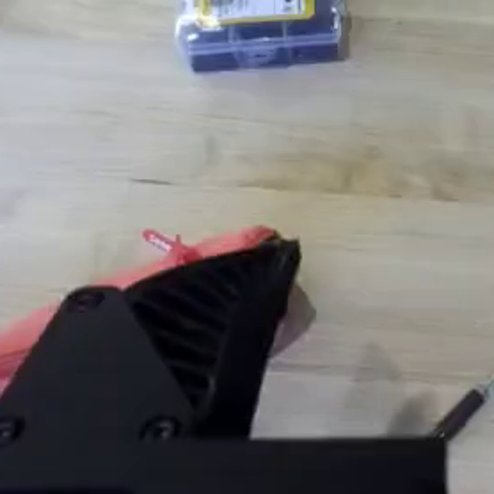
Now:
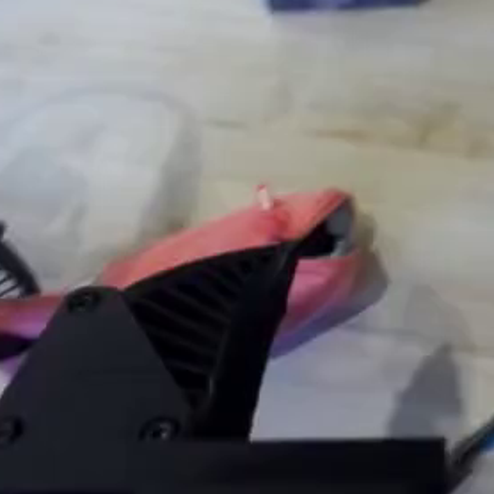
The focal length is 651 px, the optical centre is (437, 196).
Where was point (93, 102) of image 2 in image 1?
[16, 166]
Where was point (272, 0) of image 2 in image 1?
[196, 61]
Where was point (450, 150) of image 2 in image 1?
[372, 191]
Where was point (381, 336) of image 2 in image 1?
[315, 371]
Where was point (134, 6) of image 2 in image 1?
[56, 73]
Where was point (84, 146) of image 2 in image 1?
[7, 210]
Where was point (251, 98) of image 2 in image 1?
[177, 154]
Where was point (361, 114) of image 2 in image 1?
[286, 163]
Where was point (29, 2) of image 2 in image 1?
out of view
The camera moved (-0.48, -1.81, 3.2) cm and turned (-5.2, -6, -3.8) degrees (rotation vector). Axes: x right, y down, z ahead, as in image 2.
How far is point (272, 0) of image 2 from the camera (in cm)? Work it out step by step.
Same point in image 1: (196, 61)
Lens distortion: small
Without the rotation = (196, 61) rotated by (5.2, 6, 3.8) degrees = (277, -10)
Disparity in y = -10 − 0 = -10 px
Pixels from centre = -10 − 196 = -206 px
Depth = (focal length × move down − pixels from centre × move ahead) ÷ disparity = (651 × (-1.81) − (-206) × 3.2) ÷ (-10) = (-1178.31 − (-659.2)) ÷ (-10) = -519.11 ÷ (-10) = 51.9 cm
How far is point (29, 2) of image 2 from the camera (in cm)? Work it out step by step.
Same point in image 1: out of view, so can't triangulate
Depth ≈ 54.8 cm
